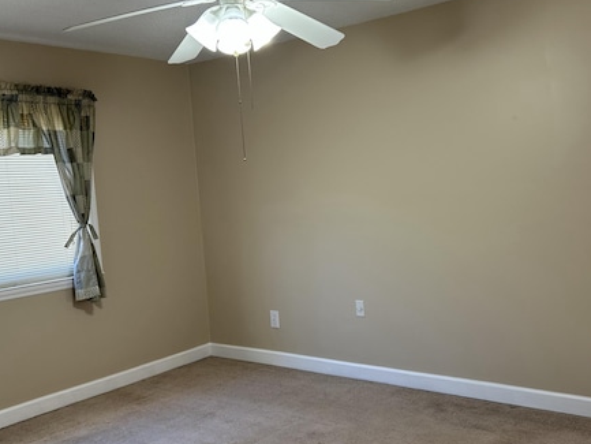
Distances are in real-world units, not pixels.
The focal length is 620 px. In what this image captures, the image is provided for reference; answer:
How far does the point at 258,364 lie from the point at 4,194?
6.86ft

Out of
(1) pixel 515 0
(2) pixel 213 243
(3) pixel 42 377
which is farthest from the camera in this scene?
(2) pixel 213 243

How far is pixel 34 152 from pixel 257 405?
6.82 feet

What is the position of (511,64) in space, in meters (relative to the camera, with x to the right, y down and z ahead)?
(1.18, -0.86, 3.36)

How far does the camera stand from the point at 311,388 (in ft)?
13.3

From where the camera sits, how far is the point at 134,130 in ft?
14.9

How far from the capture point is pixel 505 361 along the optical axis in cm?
353

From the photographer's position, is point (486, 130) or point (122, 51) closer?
point (486, 130)

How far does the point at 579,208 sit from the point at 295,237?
1.94 m

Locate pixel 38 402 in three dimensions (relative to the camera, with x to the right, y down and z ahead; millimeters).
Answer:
(-1596, 1124, 3974)

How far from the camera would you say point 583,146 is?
3158mm

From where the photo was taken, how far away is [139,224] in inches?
181

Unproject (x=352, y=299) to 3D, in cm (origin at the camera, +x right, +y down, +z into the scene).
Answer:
(39, 52, 417)

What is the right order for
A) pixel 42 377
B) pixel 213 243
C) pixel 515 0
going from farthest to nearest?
1. pixel 213 243
2. pixel 42 377
3. pixel 515 0

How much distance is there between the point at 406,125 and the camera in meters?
3.79

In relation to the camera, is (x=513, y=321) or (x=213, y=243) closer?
(x=513, y=321)

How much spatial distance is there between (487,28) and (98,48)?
254cm

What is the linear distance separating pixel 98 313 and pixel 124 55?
1816mm

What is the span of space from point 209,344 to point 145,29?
2.48 m

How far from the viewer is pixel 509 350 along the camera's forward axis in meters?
3.51

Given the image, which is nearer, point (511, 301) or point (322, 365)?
point (511, 301)

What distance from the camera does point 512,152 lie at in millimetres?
3397

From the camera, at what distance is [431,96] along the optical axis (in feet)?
12.0
